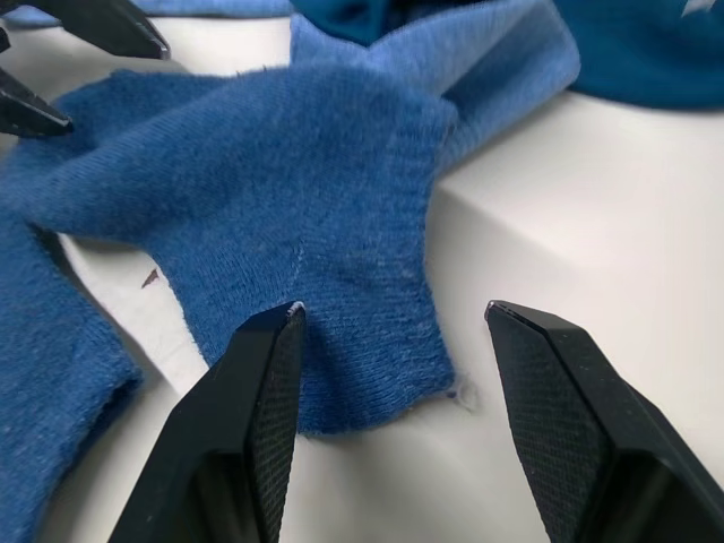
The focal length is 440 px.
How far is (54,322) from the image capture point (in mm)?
119

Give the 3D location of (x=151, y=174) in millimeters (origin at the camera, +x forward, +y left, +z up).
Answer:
(117, 56, 25)

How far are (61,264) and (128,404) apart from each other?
0.058 metres

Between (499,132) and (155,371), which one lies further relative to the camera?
(499,132)

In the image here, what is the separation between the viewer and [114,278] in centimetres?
13.3

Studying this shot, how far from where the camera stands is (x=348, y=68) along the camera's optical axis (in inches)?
4.05

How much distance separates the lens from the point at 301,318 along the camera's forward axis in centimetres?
9.6

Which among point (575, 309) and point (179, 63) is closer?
point (575, 309)

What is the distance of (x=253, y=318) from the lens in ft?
0.280

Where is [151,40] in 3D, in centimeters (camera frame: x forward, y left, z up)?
(17.3, 8.4, 9.2)

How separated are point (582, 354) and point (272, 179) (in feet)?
0.268

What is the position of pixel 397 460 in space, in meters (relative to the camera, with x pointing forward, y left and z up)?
(0.100, -0.008, -0.043)

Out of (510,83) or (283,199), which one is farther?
(510,83)

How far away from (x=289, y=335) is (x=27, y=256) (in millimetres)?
101

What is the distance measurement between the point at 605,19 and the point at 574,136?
5.9cm

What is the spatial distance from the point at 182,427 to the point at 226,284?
0.059 metres

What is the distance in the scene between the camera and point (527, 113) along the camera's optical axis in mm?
158

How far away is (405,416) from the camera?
0.105 meters

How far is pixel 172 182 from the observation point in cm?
11.7

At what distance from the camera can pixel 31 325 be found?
0.119 meters

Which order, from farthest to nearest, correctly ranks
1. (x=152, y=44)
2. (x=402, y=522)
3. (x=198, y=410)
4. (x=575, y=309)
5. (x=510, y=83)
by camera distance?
(x=152, y=44)
(x=510, y=83)
(x=575, y=309)
(x=402, y=522)
(x=198, y=410)

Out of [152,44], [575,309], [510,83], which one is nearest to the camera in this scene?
[575,309]

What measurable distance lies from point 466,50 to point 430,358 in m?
0.085
